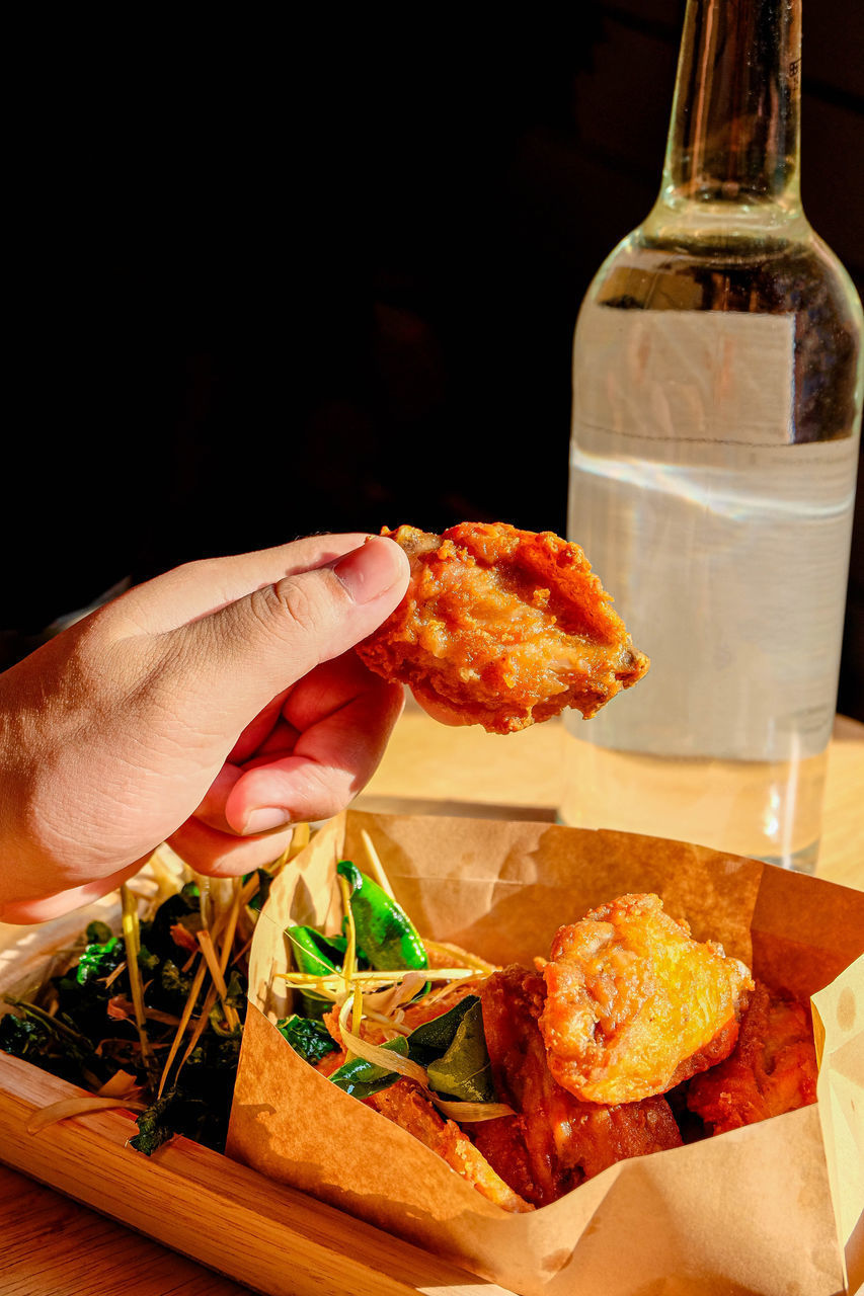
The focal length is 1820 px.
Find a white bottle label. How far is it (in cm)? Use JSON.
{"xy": [712, 529], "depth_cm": 60.6}
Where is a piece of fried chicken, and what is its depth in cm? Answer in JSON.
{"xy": [502, 629], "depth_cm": 45.3}
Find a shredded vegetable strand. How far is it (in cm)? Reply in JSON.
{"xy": [416, 1074], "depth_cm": 43.5}
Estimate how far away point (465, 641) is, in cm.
45.2
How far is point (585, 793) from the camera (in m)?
0.649
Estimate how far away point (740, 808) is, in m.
0.628
